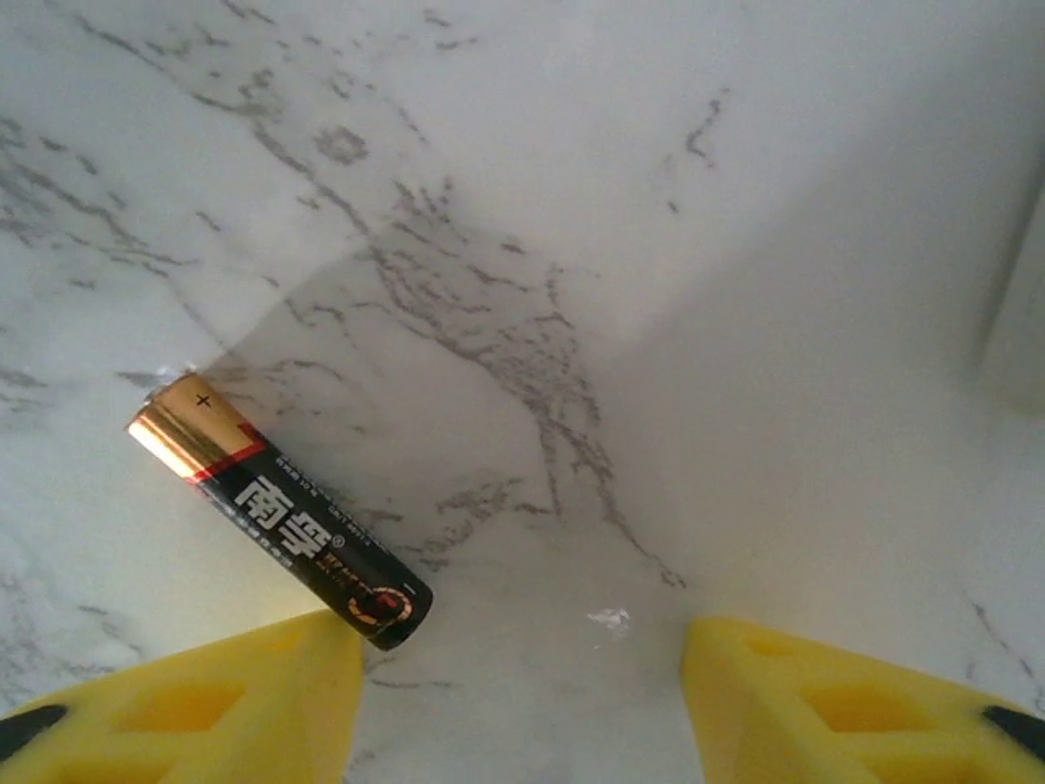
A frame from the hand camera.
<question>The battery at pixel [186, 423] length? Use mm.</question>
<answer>The real-world length of the battery at pixel [186, 423] comes to approximately 43 mm.</answer>
